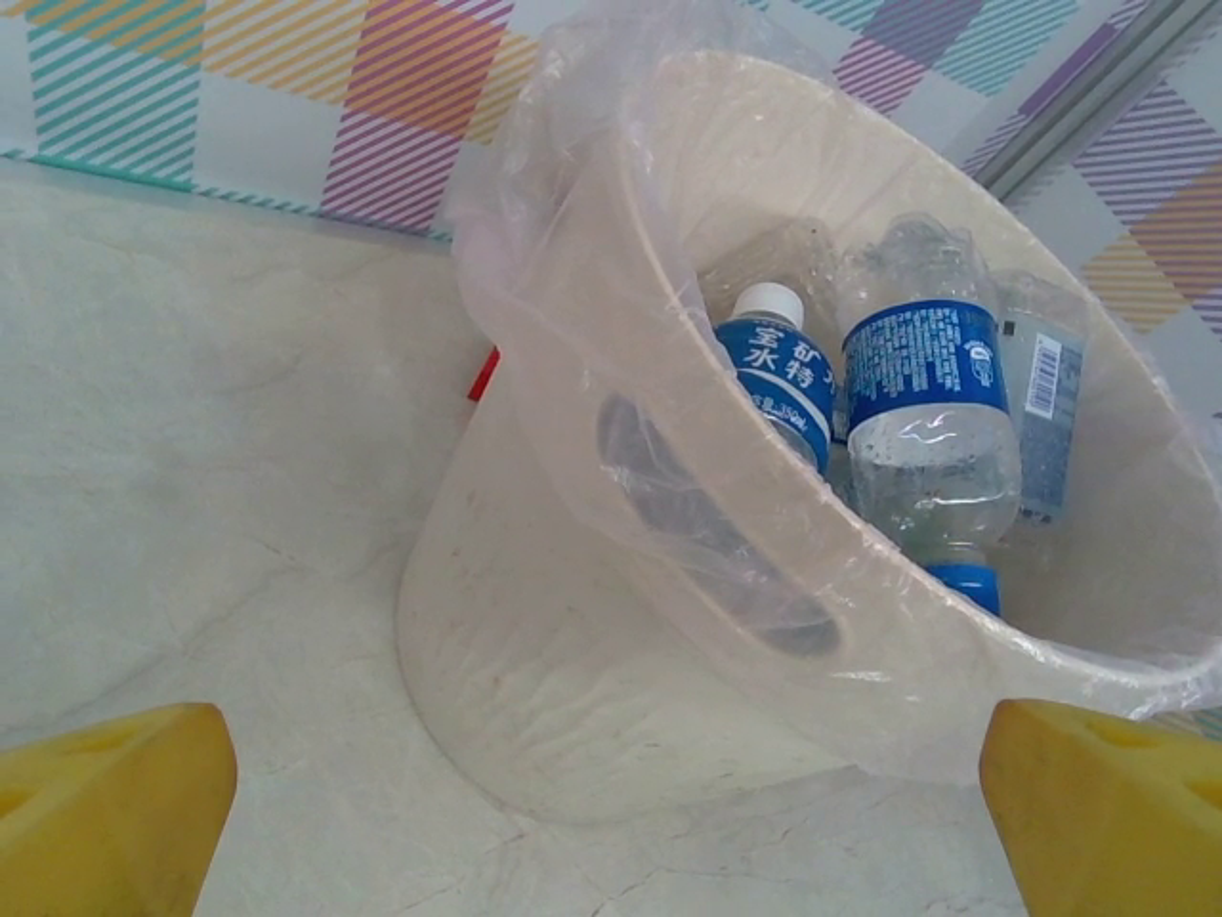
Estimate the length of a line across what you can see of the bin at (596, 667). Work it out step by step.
Physical span ≈ 29.6 cm
Edges: (458, 456), (1160, 381)
Span in the image = √((1160 - 458)² + (456 - 381)²) = 706 px
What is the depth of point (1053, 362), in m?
0.303
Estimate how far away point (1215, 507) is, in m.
0.266
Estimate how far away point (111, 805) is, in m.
0.071
